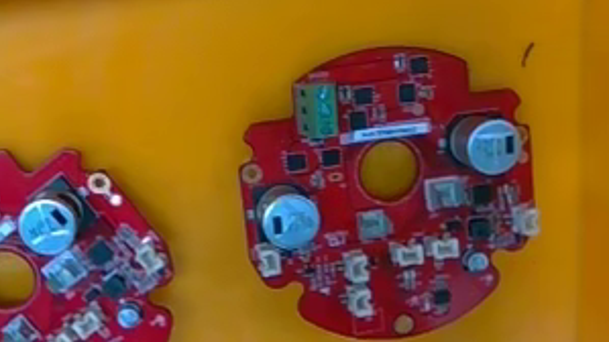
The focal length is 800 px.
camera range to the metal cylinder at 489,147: 22.9 cm
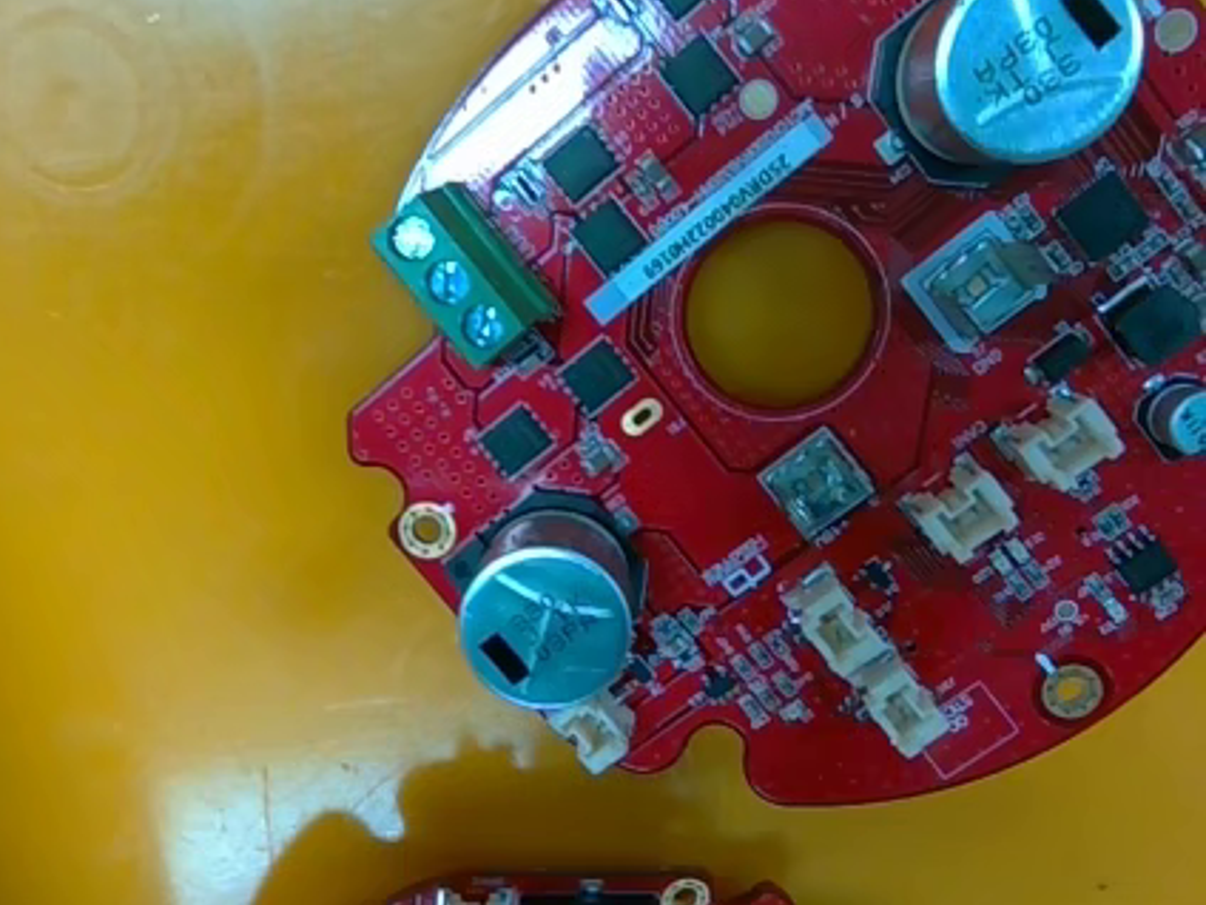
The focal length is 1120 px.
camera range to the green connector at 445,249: 9.8 cm
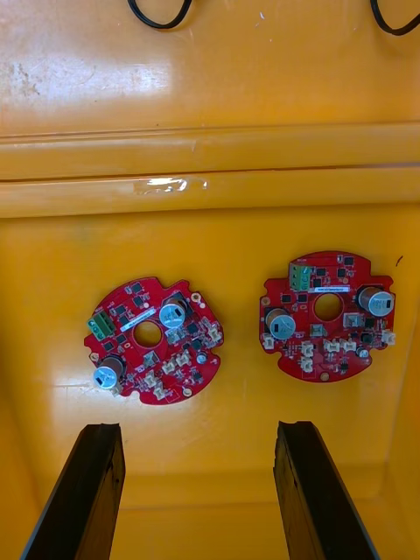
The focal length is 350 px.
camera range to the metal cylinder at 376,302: 21.0 cm
